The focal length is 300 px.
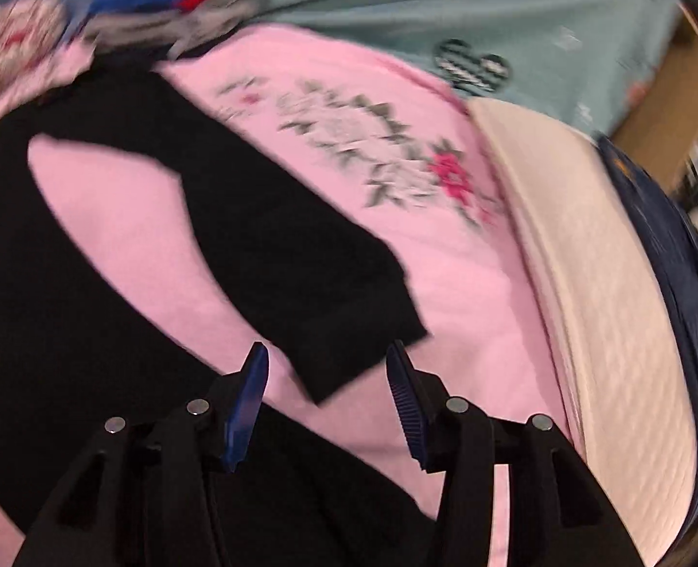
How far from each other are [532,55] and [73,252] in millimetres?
714

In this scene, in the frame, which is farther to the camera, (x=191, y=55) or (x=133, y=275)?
(x=191, y=55)

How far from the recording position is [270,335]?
0.17 meters

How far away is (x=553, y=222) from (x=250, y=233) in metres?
0.29

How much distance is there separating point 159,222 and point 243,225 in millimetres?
64

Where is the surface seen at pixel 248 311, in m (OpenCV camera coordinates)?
(-0.059, 0.017, 0.168)

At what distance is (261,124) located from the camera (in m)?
0.26

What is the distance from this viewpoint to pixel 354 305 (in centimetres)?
18.9

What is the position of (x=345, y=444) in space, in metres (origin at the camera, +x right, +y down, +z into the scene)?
(-0.001, 0.087, 0.145)

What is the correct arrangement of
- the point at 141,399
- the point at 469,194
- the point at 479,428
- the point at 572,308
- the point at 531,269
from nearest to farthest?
the point at 479,428, the point at 141,399, the point at 572,308, the point at 531,269, the point at 469,194

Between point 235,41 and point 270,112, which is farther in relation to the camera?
point 235,41

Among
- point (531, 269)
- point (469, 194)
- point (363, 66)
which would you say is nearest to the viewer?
point (531, 269)

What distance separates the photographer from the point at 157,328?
0.467 feet

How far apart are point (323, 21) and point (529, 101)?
40.9 centimetres

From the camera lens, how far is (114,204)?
0.573ft

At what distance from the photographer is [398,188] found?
0.27 metres

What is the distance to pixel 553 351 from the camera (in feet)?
0.78

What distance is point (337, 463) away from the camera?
0.436ft

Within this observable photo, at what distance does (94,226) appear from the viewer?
0.16 m

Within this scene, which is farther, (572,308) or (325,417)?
(572,308)

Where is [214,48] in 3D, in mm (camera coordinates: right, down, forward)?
(-197, -355, 313)

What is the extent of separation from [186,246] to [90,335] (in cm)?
8.9

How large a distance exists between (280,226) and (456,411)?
0.540 ft
